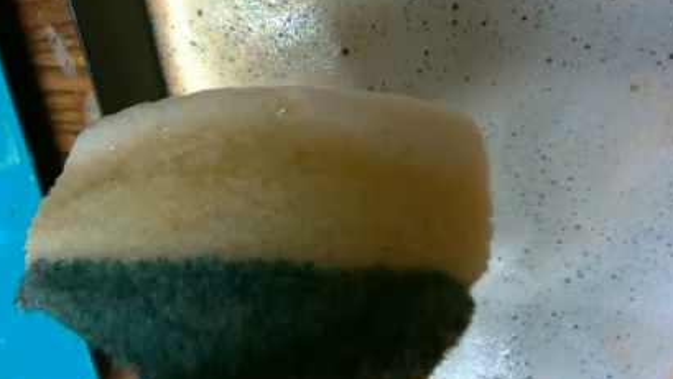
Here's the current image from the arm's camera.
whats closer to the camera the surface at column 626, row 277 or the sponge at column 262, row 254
That would be the sponge at column 262, row 254.
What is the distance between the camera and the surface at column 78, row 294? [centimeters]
About 6.8cm from the camera.
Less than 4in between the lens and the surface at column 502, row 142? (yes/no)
no
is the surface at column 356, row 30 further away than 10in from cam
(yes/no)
no
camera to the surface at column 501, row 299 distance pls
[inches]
Depth: 7.0in.
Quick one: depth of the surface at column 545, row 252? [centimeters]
I'd estimate 16.9cm.
